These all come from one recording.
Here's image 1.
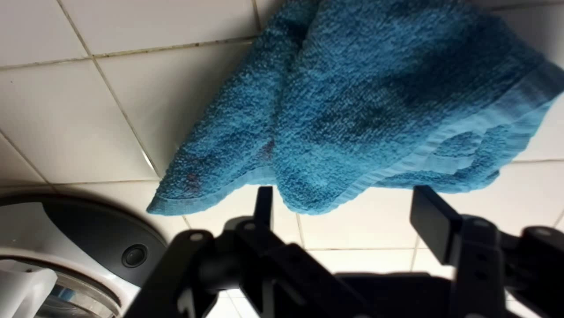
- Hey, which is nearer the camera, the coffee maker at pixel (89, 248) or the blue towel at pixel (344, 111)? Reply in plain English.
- The blue towel is closer.
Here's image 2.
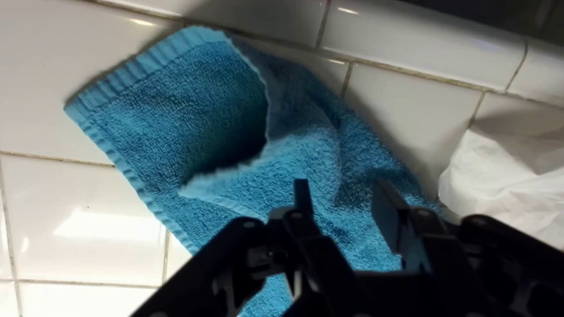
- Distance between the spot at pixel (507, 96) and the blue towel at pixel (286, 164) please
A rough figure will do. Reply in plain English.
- Roughly 18 cm in a straight line.
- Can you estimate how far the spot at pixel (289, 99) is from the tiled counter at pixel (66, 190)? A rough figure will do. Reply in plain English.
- Roughly 17 cm.
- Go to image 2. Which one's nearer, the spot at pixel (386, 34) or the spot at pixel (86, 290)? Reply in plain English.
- The spot at pixel (386, 34) is nearer.
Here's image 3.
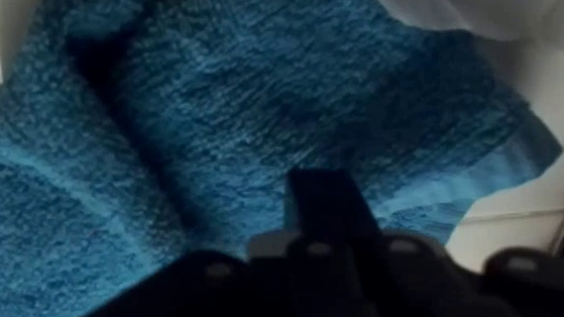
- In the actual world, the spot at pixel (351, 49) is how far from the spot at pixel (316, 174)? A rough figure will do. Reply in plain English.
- ~5 cm
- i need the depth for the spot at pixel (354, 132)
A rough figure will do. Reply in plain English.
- It's roughly 21 cm from the lens.
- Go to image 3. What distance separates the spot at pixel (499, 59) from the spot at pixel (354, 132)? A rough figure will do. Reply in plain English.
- Straight line: 7 cm.
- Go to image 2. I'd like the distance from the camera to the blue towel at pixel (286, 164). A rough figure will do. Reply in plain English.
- Close to 22 cm.
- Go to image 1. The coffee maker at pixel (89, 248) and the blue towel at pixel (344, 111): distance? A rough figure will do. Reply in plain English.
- Around 27 cm.
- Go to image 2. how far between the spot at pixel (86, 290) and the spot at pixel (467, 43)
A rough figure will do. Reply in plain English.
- The distance is about 36 cm.
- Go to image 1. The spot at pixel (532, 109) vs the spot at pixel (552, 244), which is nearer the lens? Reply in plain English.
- That would be the spot at pixel (552, 244).
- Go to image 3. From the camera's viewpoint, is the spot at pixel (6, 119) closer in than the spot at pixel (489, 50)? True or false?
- True.
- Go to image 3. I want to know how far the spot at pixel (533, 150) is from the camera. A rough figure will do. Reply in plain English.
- That's 22 cm.
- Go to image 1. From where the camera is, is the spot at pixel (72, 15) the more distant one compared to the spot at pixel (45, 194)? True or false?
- False.
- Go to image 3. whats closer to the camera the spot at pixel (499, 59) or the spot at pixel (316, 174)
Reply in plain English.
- The spot at pixel (316, 174), I think.
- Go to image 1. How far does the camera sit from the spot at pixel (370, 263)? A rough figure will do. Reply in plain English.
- I'd say 34 cm.
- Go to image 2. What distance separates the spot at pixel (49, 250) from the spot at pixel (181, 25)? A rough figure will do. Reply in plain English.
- About 20 cm apart.
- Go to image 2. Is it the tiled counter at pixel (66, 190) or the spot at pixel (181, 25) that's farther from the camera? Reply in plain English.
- The tiled counter at pixel (66, 190) is the farther one.
